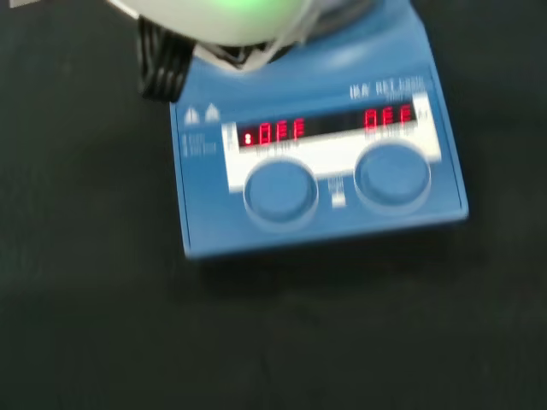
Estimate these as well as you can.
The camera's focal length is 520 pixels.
Question: From this vantage point, how far off is the surface at (205, 219)? Measure in m. Roughly is fine.
Answer: 0.29 m

Question: From this vantage point, how far off is the surface at (263, 217)? Measure in m. Roughly is fine.
Answer: 0.29 m

Question: From this vantage point, how far off is the surface at (249, 382)? Measure in m. Roughly is fine.
Answer: 0.27 m

Question: From this vantage point, how far off is the surface at (383, 137)? Measure in m. Roughly is fine.
Answer: 0.31 m

Question: From this vantage point, how far off is the surface at (57, 313)? Measure in m. Roughly is fine.
Answer: 0.30 m

Question: From this vantage point, how far off is the surface at (155, 149)? Measure in m. Roughly is fine.
Answer: 0.36 m

Question: Say the depth of the surface at (438, 16). Measure in m. Roughly is fine.
Answer: 0.41 m

